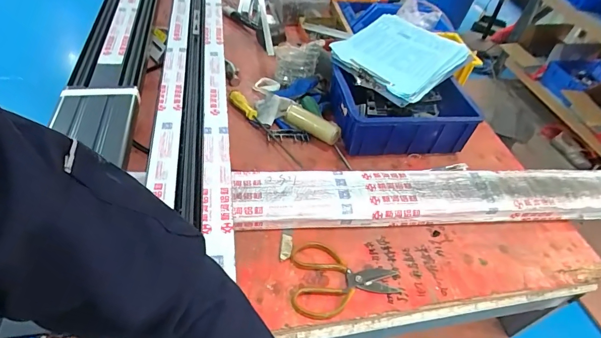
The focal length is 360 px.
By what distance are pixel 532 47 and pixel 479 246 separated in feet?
6.733

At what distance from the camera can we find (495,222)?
0.683m

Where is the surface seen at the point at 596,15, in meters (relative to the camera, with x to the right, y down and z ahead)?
(1.536, -0.795, 1.871)

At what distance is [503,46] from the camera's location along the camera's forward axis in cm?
219.8

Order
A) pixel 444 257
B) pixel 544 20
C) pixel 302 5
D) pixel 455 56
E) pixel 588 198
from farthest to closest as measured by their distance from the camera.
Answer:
1. pixel 544 20
2. pixel 302 5
3. pixel 455 56
4. pixel 588 198
5. pixel 444 257

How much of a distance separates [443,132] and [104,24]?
847 millimetres

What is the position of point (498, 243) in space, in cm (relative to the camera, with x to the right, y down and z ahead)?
(36.7, 13.8, 66.6)

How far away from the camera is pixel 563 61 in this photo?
1.978 meters

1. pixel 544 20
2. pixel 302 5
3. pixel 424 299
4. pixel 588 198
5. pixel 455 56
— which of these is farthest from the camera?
pixel 544 20

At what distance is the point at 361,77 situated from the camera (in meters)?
0.783

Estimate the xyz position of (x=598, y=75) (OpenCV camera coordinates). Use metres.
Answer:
(1.651, -0.519, 1.997)

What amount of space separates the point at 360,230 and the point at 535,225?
348 millimetres

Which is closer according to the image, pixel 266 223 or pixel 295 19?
pixel 266 223

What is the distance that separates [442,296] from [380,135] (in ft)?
1.044

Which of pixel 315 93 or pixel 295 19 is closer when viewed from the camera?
pixel 315 93

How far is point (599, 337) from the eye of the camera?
1294 millimetres

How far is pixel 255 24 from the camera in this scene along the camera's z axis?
1.042 meters

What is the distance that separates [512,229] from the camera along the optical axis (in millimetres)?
679

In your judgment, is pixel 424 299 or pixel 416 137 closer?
pixel 424 299

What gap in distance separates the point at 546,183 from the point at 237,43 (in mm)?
826

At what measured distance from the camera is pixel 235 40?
1.038 metres

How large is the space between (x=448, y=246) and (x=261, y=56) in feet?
2.150

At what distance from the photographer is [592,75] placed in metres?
2.001
